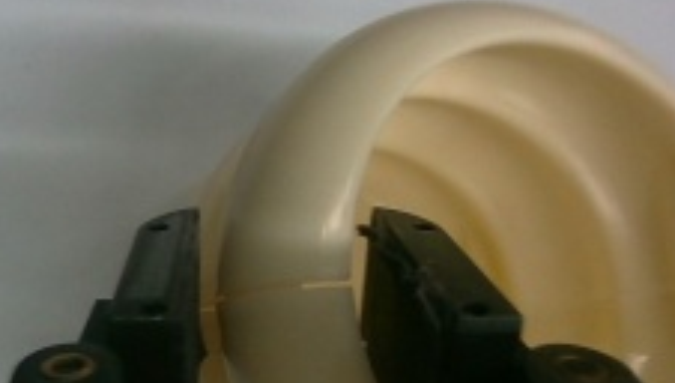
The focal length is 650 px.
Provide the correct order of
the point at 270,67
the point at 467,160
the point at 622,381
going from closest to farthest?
the point at 622,381 < the point at 467,160 < the point at 270,67

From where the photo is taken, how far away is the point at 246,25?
206mm

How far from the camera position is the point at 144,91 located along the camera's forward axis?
18.7cm

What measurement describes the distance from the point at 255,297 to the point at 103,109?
0.114 metres

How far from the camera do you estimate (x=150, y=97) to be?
0.187m

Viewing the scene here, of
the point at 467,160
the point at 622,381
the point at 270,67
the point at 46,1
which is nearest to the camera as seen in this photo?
the point at 622,381

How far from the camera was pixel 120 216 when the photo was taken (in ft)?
0.574

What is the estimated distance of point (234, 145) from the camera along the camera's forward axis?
195mm

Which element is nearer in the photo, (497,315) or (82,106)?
(497,315)

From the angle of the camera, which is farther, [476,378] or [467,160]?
[467,160]

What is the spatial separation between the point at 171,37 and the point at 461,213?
0.099m

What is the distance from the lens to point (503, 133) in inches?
5.51

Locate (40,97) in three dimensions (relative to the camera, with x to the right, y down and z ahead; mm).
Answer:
(-83, -27, 173)

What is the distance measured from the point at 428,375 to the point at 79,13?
0.156 metres

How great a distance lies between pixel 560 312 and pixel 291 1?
12.3cm

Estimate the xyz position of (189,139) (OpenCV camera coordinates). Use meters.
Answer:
(-0.044, -0.016, 0.189)

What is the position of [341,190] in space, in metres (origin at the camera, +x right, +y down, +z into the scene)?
(0.000, 0.000, 0.090)

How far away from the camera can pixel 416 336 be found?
0.080 metres

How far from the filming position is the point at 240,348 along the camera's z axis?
88mm

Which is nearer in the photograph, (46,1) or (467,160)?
(467,160)

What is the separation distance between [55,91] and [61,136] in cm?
1.3

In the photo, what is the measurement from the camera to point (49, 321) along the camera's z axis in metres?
0.160
